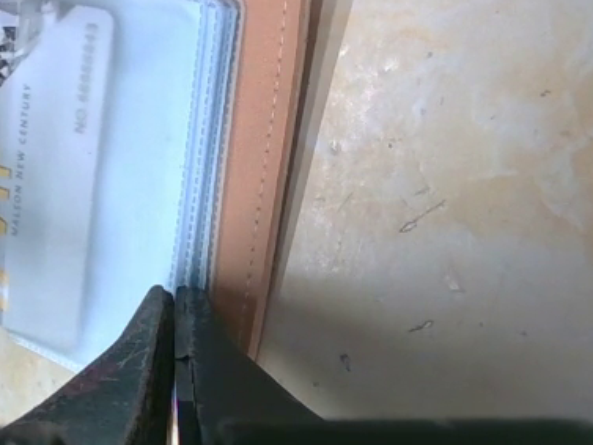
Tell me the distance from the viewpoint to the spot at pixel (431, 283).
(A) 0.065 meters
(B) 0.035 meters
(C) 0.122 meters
C
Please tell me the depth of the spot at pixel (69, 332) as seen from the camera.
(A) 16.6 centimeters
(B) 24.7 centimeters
A
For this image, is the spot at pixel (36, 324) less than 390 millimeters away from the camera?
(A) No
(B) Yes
B
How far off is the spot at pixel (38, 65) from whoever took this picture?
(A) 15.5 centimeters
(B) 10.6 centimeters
A
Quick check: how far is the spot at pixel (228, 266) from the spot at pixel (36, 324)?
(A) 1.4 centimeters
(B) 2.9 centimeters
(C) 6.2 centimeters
C
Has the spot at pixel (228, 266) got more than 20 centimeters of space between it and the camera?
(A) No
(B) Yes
A
